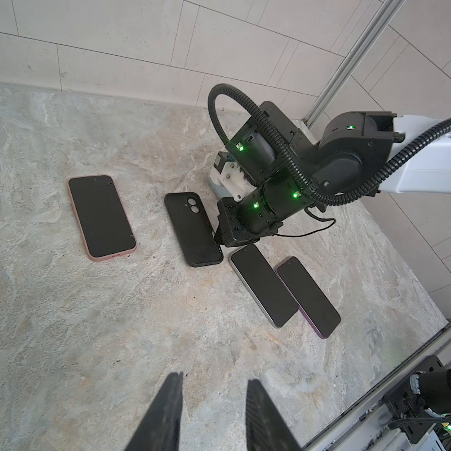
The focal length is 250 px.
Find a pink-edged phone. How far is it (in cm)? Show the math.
Location: (101, 216)
Edges: (78, 222), (123, 209)
Span in the image = sqrt((123 - 78)^2 + (222 - 209)^2) = 47 px
Physical span ≈ 7.2 cm
Distance from the camera = focal length * physical span / span in the image = 250 * 7.2 / 47 = 38.3 cm
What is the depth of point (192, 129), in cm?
62.9
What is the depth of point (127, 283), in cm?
37.7
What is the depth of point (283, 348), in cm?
41.8
